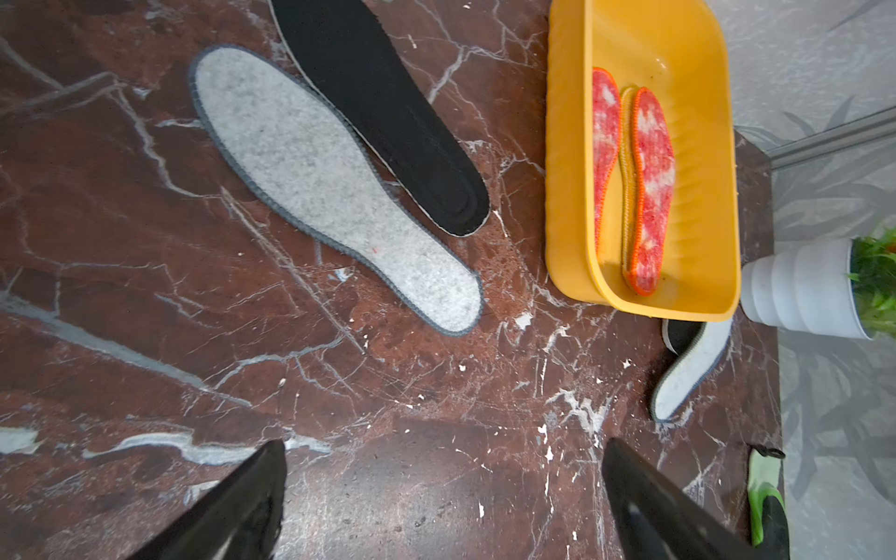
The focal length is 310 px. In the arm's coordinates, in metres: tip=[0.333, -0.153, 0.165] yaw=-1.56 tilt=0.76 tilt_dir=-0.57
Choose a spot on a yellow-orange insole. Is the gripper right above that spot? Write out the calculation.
Yellow-orange insole: pixel (628, 160)
Spot straight below the gripper: (350, 380)
Offset right in the picture ~ 0.306 m
Offset up in the picture ~ 0.217 m
Picture right, in the arm's axes = (cos(yaw), sin(yaw)) = (cos(-1.56), sin(-1.56)) = (0.011, -1.000)
Picture up, in the arm's axes = (-sin(yaw), cos(yaw)) = (1.000, 0.011)
Move = offset right * picture right + offset up * picture up = 0.306 * (0.011, -1.000) + 0.217 * (1.000, 0.011) = (0.220, -0.304) m
New position = tip + move = (0.333, -0.153) + (0.220, -0.304) = (0.553, -0.457) m
Length of the move = sqrt(0.220**2 + (-0.304)**2) = 0.375 m
Lined up (within 0.02 m)? 0.375 >= 0.02, so no
